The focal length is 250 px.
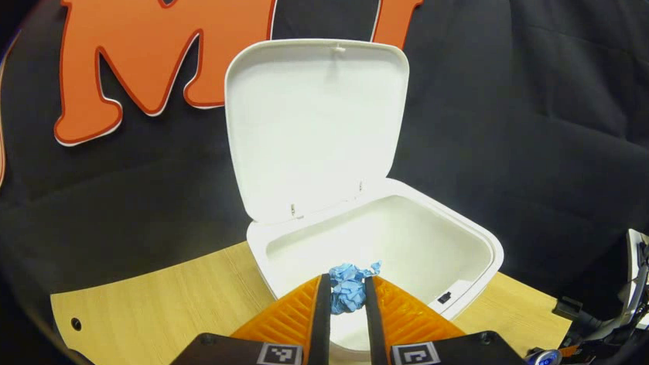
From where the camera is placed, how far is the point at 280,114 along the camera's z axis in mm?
222

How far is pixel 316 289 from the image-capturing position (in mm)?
121

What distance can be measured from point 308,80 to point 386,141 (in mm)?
150

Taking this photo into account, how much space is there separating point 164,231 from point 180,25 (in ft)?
1.284

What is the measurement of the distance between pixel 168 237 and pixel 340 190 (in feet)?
1.158

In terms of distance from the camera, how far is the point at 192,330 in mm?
346

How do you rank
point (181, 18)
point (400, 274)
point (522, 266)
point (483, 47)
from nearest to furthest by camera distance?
point (181, 18) → point (400, 274) → point (483, 47) → point (522, 266)

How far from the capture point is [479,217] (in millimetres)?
836

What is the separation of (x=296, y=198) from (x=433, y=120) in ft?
1.691

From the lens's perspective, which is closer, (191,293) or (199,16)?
(199,16)

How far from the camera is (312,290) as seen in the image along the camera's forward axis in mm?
121

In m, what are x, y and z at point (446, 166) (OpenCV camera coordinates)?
(0.396, -0.055, 0.733)

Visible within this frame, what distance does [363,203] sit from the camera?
0.322m

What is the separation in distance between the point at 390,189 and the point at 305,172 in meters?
0.132

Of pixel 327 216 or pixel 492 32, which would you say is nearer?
pixel 327 216

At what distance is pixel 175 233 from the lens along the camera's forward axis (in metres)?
0.407

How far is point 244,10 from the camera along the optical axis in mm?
267

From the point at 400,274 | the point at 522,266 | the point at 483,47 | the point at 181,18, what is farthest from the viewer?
the point at 522,266

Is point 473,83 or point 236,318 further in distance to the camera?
point 473,83

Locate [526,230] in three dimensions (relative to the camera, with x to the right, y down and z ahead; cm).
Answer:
(78.5, 23.3, 72.1)

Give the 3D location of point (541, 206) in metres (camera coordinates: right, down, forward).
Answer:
(0.812, 0.118, 0.670)

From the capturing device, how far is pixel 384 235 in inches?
15.08

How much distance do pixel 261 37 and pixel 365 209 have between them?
0.334 metres
